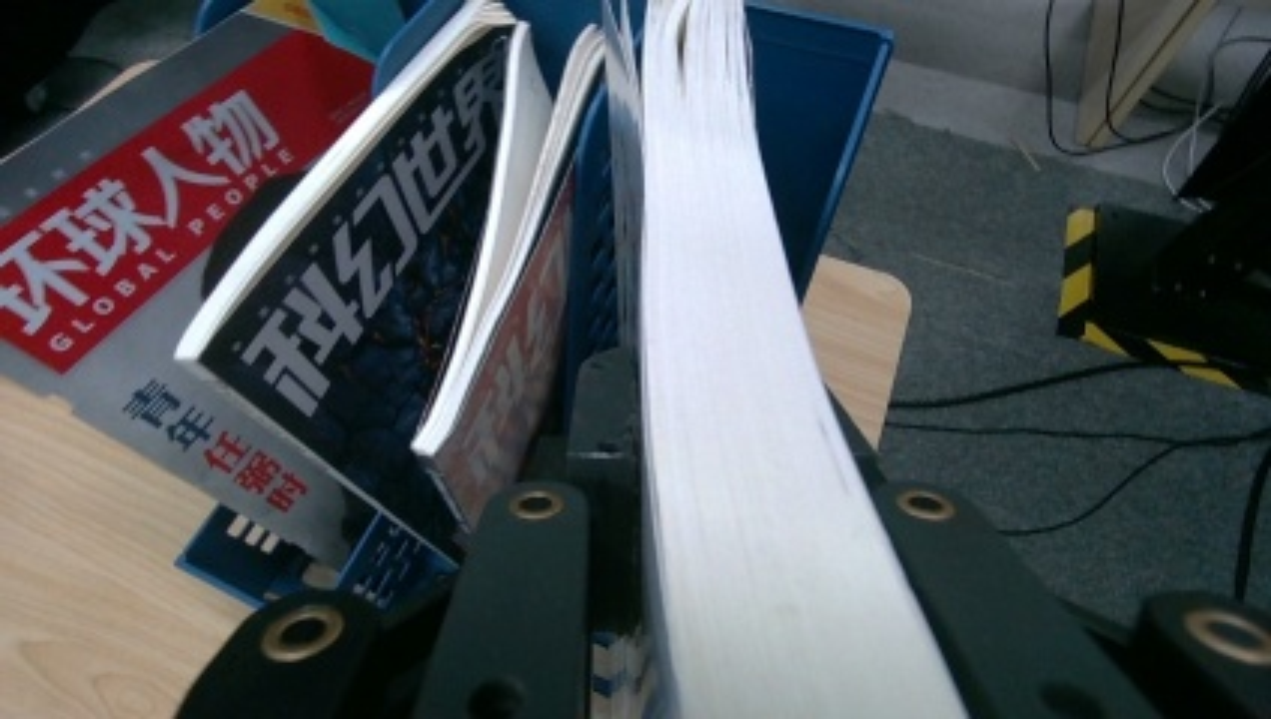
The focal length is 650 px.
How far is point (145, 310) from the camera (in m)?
0.266
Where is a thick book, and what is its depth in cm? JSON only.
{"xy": [373, 331], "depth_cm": 25.1}
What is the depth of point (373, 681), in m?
0.060
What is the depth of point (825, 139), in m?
0.272
